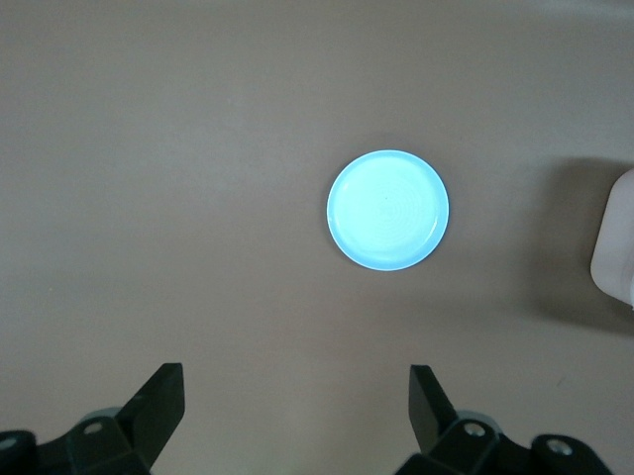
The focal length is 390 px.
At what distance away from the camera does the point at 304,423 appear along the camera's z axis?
0.664 metres

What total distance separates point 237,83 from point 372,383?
1.771 ft

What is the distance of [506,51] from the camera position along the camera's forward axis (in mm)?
568

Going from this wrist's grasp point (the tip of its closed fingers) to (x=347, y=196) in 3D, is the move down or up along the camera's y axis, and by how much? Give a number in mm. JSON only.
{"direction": "up", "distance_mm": 134}

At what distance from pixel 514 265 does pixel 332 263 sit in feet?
0.943

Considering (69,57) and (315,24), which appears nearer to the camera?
(315,24)

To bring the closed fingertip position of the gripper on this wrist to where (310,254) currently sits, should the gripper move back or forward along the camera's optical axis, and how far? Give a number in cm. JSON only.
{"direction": "forward", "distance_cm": 46.6}

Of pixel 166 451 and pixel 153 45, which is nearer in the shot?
pixel 153 45

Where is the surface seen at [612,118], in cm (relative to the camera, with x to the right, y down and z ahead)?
(43.4, -18.3, 56.4)

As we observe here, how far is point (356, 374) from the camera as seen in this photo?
0.646 metres

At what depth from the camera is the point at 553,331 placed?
607 millimetres

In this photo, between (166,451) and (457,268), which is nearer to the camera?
(457,268)

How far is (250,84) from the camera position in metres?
0.608

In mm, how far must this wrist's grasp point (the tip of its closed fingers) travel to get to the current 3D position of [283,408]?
552

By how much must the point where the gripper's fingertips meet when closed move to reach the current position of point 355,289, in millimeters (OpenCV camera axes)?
(68, 16, 465)

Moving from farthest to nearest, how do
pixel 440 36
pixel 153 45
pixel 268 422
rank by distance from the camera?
pixel 268 422, pixel 153 45, pixel 440 36

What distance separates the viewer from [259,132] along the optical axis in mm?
615

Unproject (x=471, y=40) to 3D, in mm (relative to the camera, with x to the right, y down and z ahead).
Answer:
(226, -302, 570)

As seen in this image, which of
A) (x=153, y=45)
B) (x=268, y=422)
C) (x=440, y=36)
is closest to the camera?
(x=440, y=36)

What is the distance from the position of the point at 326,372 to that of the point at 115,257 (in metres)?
0.415

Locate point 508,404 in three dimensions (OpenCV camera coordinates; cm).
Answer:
(31.0, 26.8, 62.7)

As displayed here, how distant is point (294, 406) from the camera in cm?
66.3

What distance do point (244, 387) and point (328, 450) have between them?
184 mm

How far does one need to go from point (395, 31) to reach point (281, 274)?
41.9 centimetres

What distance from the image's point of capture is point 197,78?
0.615m

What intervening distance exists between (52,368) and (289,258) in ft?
1.610

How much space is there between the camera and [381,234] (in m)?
0.608
